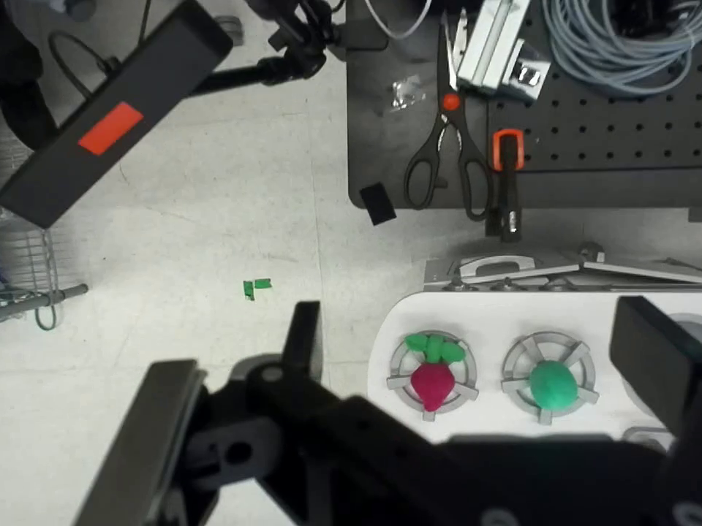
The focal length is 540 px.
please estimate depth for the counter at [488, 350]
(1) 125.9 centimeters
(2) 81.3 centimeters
(2) 81.3 centimeters
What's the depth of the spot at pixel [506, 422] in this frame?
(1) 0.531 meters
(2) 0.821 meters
(2) 0.821 meters
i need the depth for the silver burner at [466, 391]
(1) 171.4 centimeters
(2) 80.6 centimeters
(2) 80.6 centimeters
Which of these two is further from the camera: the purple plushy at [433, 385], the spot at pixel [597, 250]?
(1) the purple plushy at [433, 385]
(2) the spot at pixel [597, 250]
(2) the spot at pixel [597, 250]
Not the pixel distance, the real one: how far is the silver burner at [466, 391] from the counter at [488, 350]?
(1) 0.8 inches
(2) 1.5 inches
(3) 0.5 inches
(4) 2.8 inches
(4) 2.8 inches
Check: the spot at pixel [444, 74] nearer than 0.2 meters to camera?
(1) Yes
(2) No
(2) No
